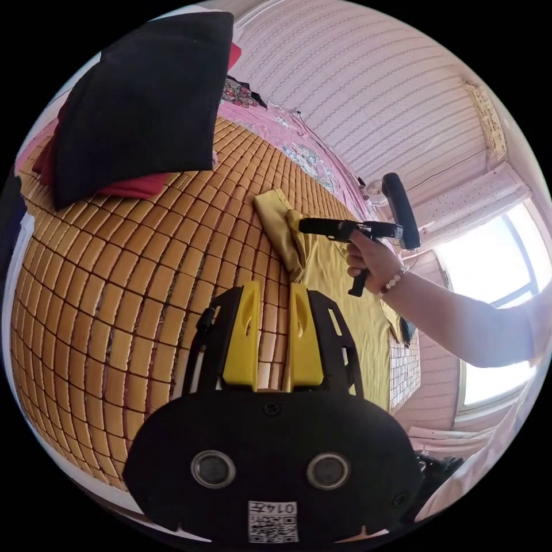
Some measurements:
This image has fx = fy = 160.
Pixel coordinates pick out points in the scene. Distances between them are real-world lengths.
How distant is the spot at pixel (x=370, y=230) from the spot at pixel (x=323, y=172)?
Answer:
roughly 21.6 inches
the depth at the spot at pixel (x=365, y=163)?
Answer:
roughly 45.9 inches
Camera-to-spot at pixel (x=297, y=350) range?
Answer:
roughly 2.8 inches
